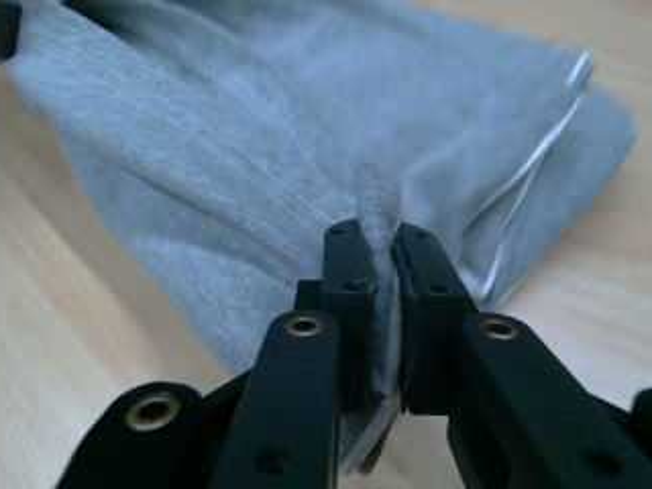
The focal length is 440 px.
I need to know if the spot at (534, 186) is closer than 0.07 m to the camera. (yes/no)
No

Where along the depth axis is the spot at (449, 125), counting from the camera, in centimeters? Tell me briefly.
The spot at (449, 125) sits 17.9 cm from the camera.

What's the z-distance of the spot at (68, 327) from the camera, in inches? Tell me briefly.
The distance between the lens and the spot at (68, 327) is 6.8 in.

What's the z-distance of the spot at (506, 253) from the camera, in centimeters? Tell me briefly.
The depth of the spot at (506, 253) is 16.0 cm.

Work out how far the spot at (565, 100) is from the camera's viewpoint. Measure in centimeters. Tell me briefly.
The range from the camera to the spot at (565, 100) is 17.9 cm.

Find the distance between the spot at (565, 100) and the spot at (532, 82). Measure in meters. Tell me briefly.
Going straight from the spot at (565, 100) to the spot at (532, 82) covers 0.016 m.

